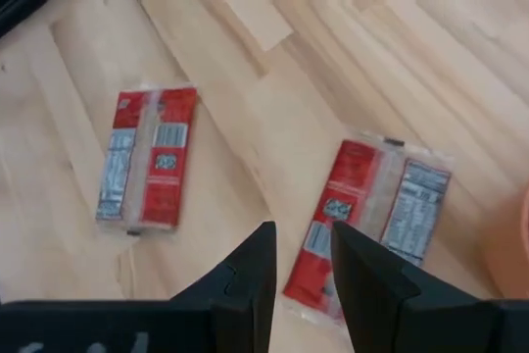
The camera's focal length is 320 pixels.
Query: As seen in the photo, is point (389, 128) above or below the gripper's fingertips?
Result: Point (389, 128) appears above the gripper's fingertips in the photo.
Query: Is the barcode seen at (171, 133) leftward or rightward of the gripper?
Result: In the photo, the barcode seen at (171, 133) is found to the left of the gripper.
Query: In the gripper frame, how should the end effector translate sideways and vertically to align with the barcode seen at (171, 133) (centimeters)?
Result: In the tool frame, pointing the fingers straight at the barcode seen at (171, 133) calls for a shift of 13.0 cm left and 2.3 cm down.
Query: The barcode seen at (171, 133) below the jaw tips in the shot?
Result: No.
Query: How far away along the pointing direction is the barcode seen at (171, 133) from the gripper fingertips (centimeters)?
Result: Only counting the approach direction, the barcode seen at (171, 133) is forward of the fingertip plane by 26.0 cm.
